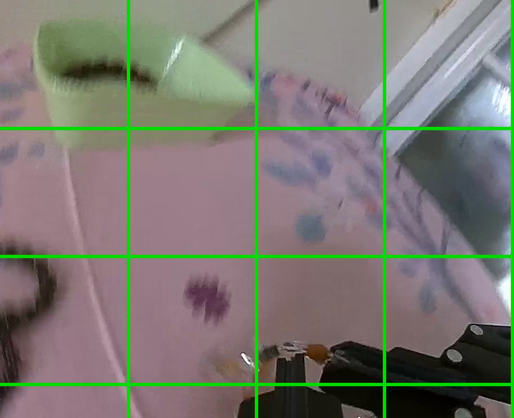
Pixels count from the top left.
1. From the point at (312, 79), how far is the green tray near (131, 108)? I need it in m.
0.388
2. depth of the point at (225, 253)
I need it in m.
0.207
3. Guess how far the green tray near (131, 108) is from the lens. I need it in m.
0.206
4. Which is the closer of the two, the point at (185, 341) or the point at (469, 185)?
point at (185, 341)
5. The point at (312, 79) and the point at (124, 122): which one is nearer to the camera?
point at (124, 122)
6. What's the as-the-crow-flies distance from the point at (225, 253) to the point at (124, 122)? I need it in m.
0.112
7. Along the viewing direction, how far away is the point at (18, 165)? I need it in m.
0.181
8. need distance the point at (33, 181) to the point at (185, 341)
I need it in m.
0.134
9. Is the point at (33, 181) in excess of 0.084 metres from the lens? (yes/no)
Yes.
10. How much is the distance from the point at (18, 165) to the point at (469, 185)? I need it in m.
0.636
